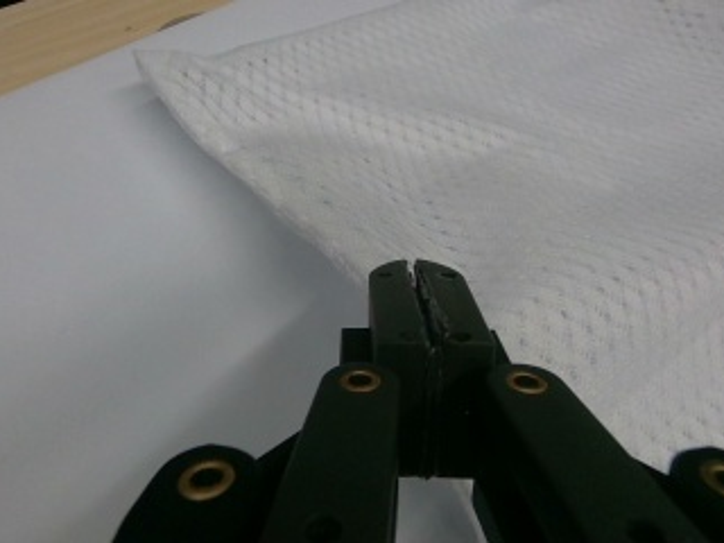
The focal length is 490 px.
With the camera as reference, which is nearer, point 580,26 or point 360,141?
point 360,141

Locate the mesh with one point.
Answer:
[623,170]

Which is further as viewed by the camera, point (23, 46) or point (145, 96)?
point (23, 46)

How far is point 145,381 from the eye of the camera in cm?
13.0

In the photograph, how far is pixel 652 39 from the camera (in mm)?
249

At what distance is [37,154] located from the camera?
0.172 meters

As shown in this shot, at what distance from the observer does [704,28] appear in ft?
0.852

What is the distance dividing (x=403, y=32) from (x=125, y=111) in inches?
4.99

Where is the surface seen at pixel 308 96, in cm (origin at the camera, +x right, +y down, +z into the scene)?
(-2.1, -6.8, 19.2)

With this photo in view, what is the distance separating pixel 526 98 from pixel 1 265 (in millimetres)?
203

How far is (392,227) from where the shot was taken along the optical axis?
0.539 feet

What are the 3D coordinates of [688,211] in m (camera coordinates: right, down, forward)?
(0.118, -0.022, 0.175)

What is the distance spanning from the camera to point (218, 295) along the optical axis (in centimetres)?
14.6

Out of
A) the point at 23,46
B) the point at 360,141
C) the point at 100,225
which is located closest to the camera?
the point at 100,225

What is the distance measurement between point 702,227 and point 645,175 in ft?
0.106

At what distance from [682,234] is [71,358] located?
0.193 m

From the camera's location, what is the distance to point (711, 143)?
205 millimetres

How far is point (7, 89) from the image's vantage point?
0.216 m
